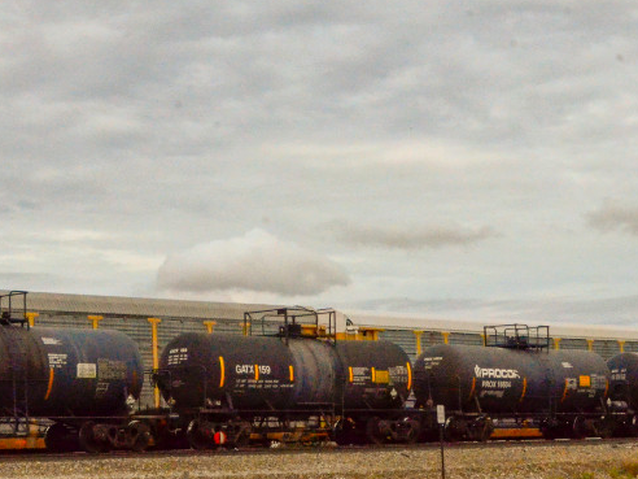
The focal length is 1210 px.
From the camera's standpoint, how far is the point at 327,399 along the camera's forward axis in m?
36.2

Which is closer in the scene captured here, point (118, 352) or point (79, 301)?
point (118, 352)

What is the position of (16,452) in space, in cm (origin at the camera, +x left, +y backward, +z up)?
(802, -3159, -563)

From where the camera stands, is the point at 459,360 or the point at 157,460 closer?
the point at 157,460

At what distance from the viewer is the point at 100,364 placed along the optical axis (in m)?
31.3

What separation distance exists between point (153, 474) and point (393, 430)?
12.6 metres

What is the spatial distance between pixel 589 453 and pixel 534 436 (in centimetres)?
1082

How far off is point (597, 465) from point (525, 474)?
3288 mm

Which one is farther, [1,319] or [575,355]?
[575,355]

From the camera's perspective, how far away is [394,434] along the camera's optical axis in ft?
127

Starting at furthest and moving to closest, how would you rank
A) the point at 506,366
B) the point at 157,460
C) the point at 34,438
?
the point at 506,366, the point at 34,438, the point at 157,460

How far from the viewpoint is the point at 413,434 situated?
3893 centimetres

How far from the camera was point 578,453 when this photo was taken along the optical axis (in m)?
36.6

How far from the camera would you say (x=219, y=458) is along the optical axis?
2921 centimetres

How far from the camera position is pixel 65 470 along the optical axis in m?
26.6

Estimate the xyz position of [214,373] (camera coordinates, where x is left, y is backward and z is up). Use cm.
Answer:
(289, -3324, -370)

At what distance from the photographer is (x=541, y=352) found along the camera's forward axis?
142ft

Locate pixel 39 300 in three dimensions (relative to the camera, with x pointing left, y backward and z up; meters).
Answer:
(9.28, -39.88, -2.03)

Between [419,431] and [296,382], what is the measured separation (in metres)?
6.04

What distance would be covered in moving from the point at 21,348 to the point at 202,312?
53.5 feet

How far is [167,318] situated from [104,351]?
1203 cm

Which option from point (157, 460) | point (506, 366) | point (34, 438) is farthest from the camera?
point (506, 366)

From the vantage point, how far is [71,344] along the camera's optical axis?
30960 millimetres
